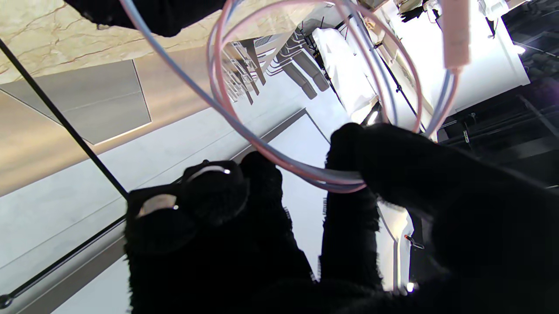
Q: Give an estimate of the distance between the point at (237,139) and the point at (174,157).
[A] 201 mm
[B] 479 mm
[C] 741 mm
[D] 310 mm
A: [A] 201 mm
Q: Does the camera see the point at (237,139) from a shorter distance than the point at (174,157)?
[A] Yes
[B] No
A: [B] No
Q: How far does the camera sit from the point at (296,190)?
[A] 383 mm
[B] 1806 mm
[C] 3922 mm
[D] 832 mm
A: [D] 832 mm
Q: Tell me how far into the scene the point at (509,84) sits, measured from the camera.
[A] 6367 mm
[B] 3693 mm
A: [B] 3693 mm
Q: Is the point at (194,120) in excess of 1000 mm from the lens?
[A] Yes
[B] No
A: [B] No
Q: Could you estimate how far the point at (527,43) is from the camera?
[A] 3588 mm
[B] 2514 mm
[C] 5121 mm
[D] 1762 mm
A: [A] 3588 mm
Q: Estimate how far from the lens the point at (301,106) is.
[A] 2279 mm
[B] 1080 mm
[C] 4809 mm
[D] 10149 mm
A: [B] 1080 mm
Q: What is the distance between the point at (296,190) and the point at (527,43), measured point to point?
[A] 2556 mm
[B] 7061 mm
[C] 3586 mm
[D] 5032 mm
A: [D] 5032 mm
